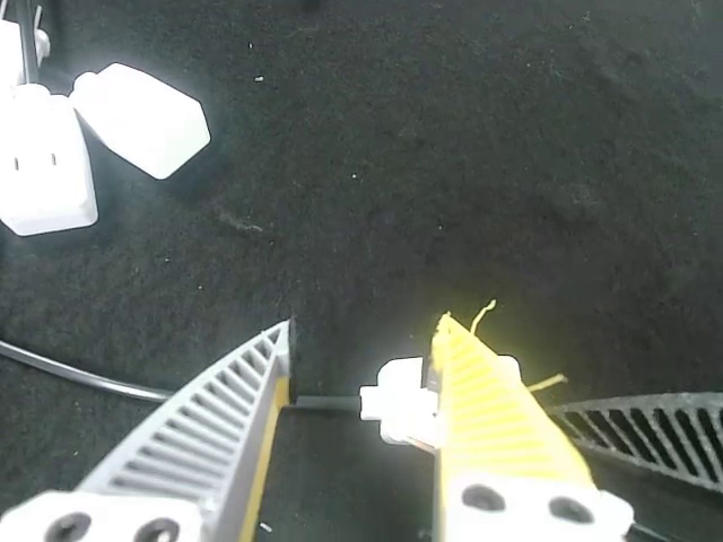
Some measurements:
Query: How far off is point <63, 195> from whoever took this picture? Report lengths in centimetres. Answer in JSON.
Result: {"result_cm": 19.0}
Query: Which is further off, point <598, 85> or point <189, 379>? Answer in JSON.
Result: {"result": "point <598, 85>"}
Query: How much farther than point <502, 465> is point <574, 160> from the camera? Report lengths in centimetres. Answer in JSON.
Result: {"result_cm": 18.4}
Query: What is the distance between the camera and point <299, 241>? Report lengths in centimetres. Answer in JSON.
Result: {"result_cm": 21.8}
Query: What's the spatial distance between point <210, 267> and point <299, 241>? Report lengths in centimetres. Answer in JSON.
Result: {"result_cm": 3.8}
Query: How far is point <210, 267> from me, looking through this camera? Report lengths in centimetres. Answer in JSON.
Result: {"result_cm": 20.7}
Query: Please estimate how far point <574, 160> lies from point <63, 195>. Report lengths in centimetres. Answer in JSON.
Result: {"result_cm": 23.2}
